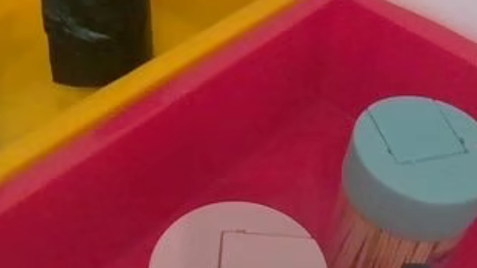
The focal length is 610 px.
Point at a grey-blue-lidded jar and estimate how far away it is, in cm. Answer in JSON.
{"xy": [422, 162], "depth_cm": 19.6}
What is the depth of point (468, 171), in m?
0.193
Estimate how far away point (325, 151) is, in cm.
29.9
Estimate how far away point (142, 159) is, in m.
0.229
